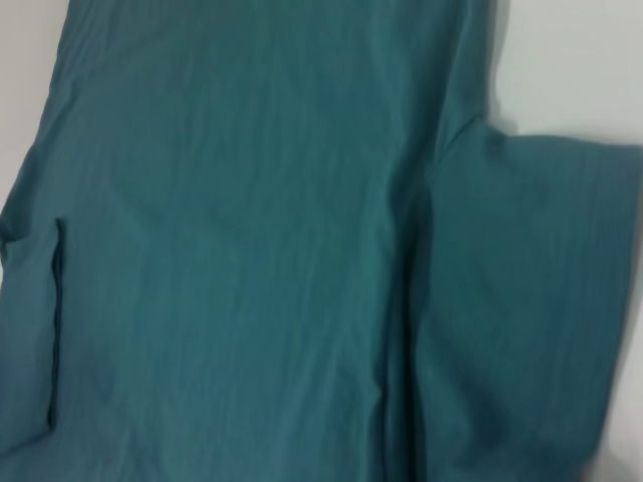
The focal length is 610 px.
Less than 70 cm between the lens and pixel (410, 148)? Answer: Yep
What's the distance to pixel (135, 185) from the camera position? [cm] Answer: Depth: 47.6 cm.
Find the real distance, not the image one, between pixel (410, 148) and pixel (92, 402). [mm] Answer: Just about 285 mm.
